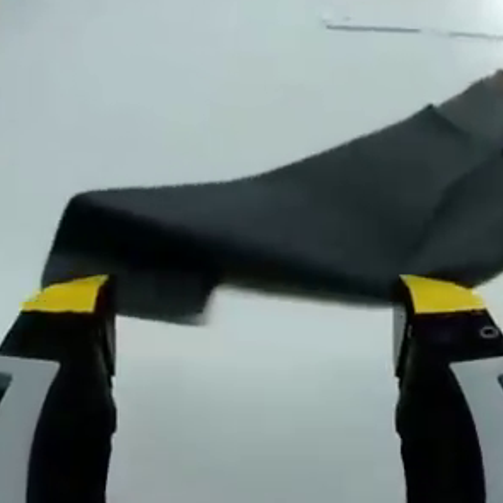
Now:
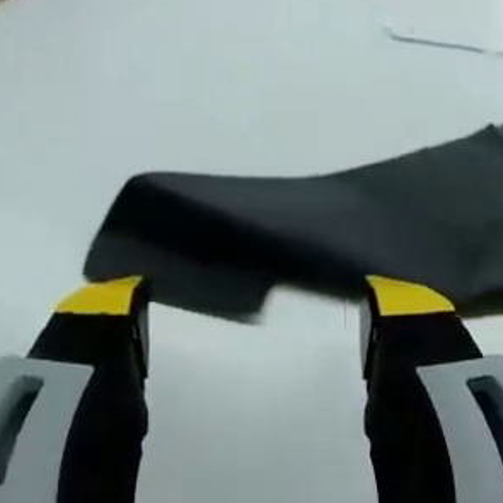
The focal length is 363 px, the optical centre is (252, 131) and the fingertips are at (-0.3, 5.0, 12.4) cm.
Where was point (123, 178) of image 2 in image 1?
[67, 199]
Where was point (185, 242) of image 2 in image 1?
[126, 253]
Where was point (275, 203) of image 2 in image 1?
[212, 208]
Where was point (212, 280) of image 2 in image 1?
[154, 286]
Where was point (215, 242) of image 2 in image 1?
[154, 251]
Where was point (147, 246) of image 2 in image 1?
[95, 260]
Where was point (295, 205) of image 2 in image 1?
[232, 207]
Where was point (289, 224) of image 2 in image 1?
[226, 226]
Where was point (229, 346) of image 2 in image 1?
[175, 347]
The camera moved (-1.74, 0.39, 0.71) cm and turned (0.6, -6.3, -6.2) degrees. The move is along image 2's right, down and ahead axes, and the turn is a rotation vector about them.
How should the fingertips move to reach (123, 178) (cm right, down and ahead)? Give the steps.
In image 1: (67, 199)
Lens distortion: too large to triangulate
Depth ≈ 21.8 cm
Right of the camera ≈ -8.2 cm
Down from the camera ≈ 3.0 cm
From the fingertips = (right, down, depth) − fingertips = (-8.2, 3.0, 21.8) − (-0.3, 5.0, 12.4) = (-7.9, -2.0, 9.4) cm
If I closed now, would that point be between the fingertips? no
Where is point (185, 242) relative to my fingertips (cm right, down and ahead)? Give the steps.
In image 1: (126, 253)
Lens distortion: too large to triangulate
Depth ≈ 16.5 cm
Right of the camera ≈ -3.2 cm
Down from the camera ≈ 5.3 cm
From the fingertips = (right, down, depth) − fingertips = (-3.2, 5.3, 16.5) − (-0.3, 5.0, 12.4) = (-2.9, 0.3, 4.1) cm
If I closed now, would that point be between the fingertips? no
